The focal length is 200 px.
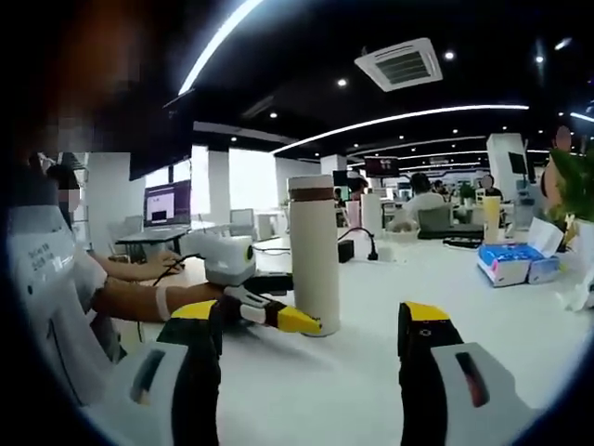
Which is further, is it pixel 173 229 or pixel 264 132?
pixel 264 132

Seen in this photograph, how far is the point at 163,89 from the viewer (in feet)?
6.32

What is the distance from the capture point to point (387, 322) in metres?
0.25

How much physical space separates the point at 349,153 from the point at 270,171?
7.846 feet

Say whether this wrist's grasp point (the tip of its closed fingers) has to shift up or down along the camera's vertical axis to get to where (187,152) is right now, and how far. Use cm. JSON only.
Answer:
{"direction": "up", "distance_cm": 32.4}

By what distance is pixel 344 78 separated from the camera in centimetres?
249.9

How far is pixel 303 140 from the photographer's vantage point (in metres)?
4.86

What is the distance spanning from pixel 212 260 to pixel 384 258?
487mm

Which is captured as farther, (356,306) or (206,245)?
(356,306)

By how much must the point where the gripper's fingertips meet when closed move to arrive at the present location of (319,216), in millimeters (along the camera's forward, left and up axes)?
(93, -3, 56)

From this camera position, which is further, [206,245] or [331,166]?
[331,166]

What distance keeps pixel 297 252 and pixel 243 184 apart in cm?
509.5

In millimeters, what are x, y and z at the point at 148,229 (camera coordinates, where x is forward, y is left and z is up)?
(770, 819, -68)

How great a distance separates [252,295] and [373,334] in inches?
7.00

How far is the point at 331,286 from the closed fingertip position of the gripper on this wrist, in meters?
0.12

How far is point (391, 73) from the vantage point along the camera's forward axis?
6.072 feet

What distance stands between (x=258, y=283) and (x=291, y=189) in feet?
0.56

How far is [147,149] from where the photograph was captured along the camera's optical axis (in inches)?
29.11

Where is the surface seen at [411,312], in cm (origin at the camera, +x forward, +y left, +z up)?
(8.8, -5.8, -5.3)

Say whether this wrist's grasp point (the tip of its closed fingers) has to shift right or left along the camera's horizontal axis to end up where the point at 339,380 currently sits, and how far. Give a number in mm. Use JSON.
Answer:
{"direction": "right", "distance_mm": 23}

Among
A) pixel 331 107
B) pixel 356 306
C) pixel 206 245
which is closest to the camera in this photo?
pixel 206 245

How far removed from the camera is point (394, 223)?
862mm

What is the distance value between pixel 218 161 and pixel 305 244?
5049mm

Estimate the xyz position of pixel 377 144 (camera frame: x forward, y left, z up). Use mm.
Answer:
(4993, -1968, 2027)

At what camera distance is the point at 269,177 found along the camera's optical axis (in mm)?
5513

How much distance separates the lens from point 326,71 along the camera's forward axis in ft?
7.66

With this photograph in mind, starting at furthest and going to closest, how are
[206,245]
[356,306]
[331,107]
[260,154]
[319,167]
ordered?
[319,167]
[260,154]
[331,107]
[356,306]
[206,245]
